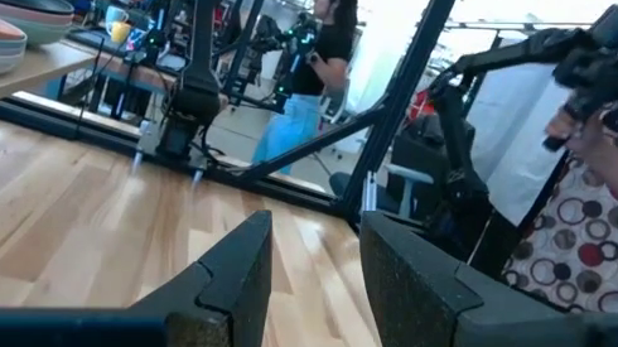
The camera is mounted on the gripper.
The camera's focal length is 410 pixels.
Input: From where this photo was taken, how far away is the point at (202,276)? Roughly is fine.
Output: 7 centimetres.
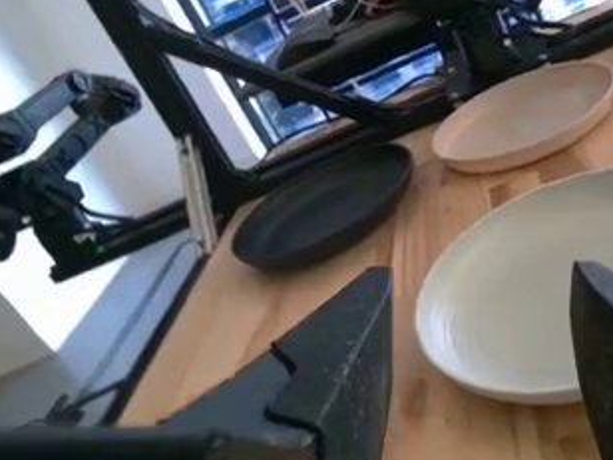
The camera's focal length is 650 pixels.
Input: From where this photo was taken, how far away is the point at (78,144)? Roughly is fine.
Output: 89 centimetres.
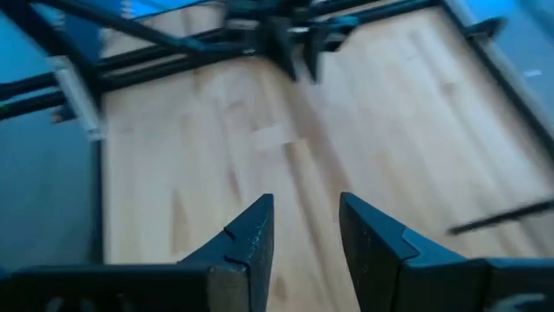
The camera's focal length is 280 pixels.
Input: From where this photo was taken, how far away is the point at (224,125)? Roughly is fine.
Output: 53 centimetres.
